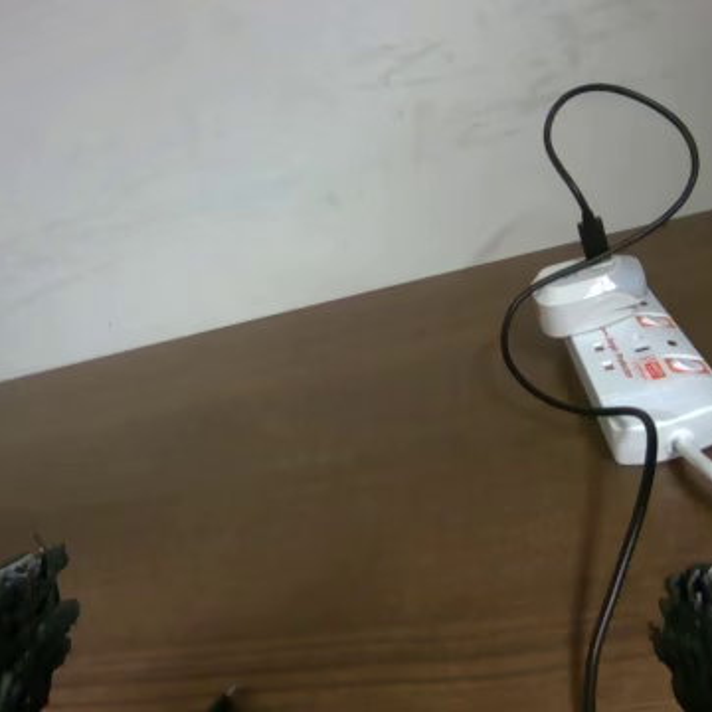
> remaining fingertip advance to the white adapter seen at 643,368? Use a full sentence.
The axial distance from the jaws to the white adapter seen at 643,368 is 10.1 in.
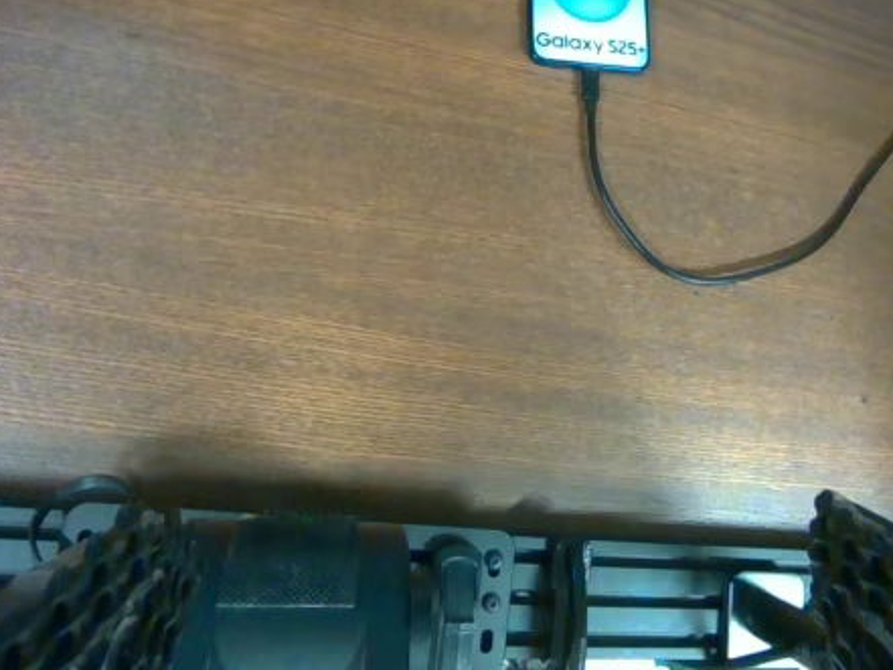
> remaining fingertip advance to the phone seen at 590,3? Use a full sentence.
The axial distance from the jaws to the phone seen at 590,3 is 14.4 in.
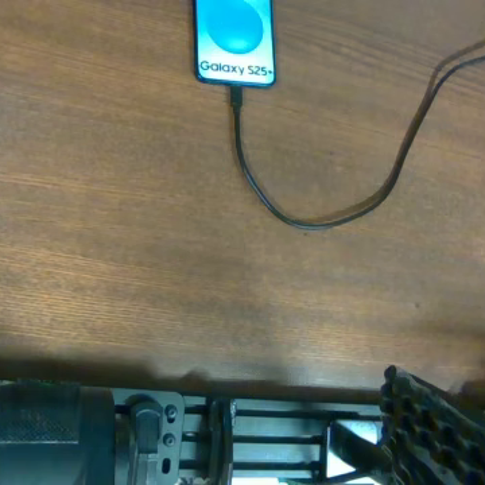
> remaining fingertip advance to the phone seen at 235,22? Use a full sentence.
The axial distance from the jaws to the phone seen at 235,22 is 14.7 in.
